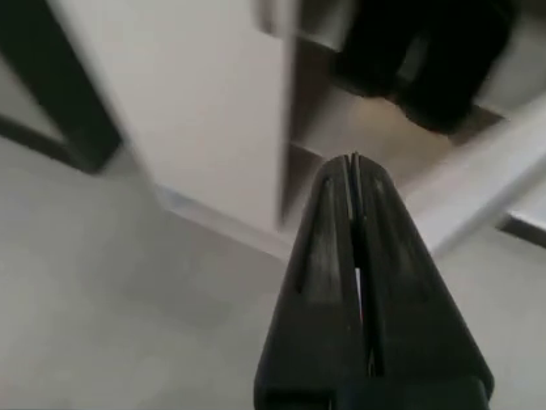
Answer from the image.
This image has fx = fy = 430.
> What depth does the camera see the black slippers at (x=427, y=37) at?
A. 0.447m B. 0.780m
A
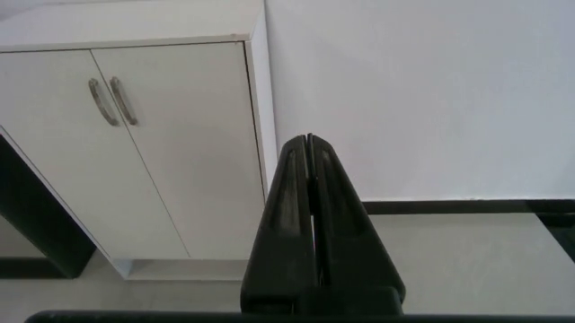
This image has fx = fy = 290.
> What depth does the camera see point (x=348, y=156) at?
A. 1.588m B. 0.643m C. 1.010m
C
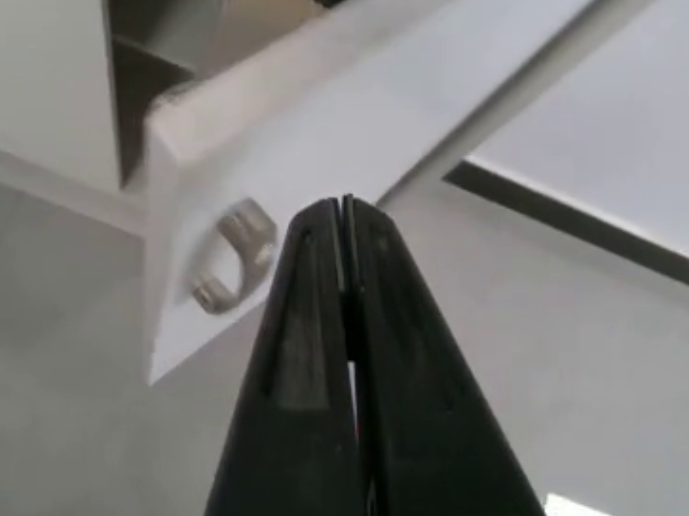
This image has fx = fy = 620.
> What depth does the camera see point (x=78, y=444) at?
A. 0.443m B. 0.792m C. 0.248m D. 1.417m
B
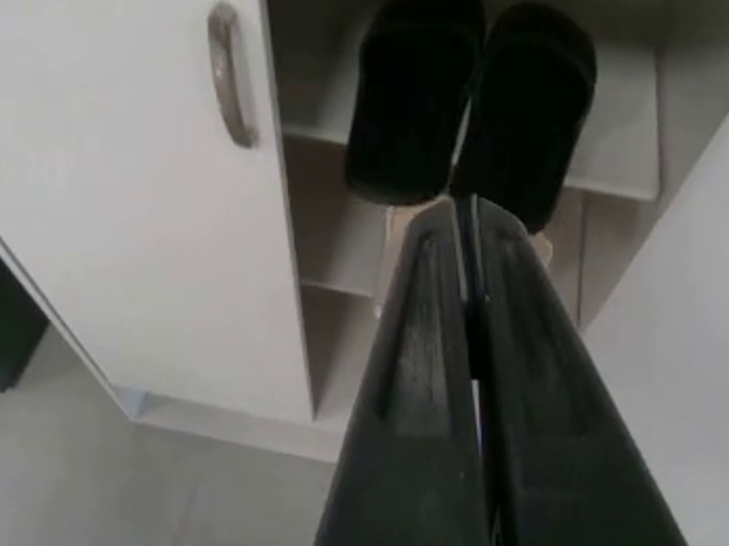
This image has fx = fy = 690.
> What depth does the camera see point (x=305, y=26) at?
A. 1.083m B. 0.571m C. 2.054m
B
